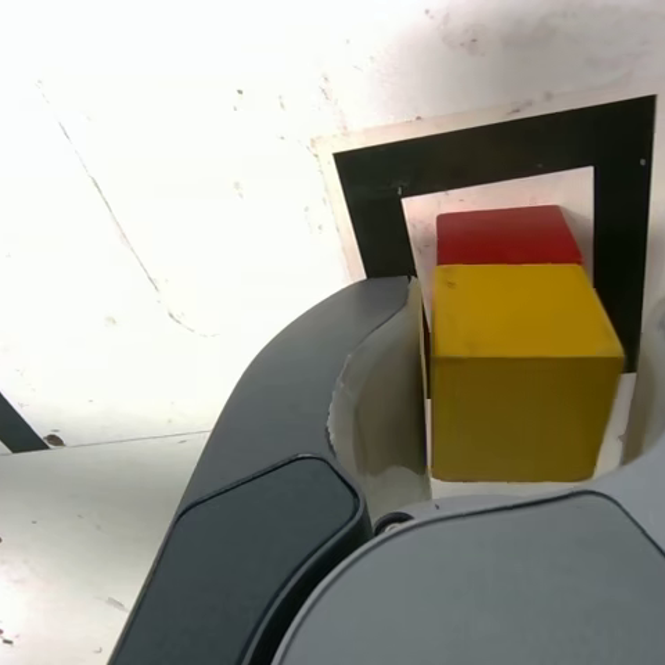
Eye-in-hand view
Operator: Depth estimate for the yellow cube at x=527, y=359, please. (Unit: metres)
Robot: approx. 0.111 metres
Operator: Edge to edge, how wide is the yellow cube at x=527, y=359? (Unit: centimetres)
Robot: approx. 3.9 centimetres
